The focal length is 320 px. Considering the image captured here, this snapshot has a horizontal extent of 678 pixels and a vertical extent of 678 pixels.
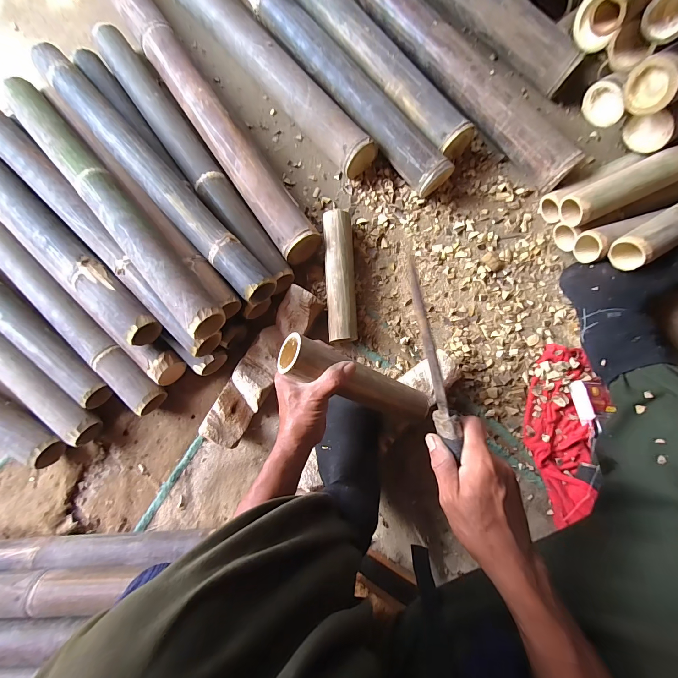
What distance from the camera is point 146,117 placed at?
632mm

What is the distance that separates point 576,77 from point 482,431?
2.534ft

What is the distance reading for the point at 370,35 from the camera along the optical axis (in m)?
0.60

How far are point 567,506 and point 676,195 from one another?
55.1 centimetres

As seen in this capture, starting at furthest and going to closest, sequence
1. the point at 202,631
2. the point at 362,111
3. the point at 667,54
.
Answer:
the point at 362,111 → the point at 667,54 → the point at 202,631

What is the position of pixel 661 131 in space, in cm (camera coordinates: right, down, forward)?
(50.8, -32.8, 50.6)

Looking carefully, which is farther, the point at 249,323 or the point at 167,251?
the point at 249,323

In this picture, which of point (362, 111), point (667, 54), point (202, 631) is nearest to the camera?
point (202, 631)

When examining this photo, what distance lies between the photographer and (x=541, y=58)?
0.58 metres

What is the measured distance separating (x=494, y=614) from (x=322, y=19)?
3.218 feet

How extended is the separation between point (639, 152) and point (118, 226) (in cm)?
86.5

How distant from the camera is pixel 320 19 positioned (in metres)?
0.63

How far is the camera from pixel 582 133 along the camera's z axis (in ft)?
2.02

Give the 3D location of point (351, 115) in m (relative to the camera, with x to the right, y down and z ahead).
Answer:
(0.023, -0.423, 0.607)

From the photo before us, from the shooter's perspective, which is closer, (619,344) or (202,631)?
(202,631)

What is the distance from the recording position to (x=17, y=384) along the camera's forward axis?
0.57 m

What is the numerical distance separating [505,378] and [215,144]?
26.83 inches

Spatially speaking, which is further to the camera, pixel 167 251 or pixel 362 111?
pixel 362 111

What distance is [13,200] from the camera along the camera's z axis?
562 millimetres

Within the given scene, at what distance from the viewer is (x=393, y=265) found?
2.013ft

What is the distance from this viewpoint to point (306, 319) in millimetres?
560

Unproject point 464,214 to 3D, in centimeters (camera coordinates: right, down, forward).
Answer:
(24.0, -23.9, 61.4)

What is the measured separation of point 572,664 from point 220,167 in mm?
812
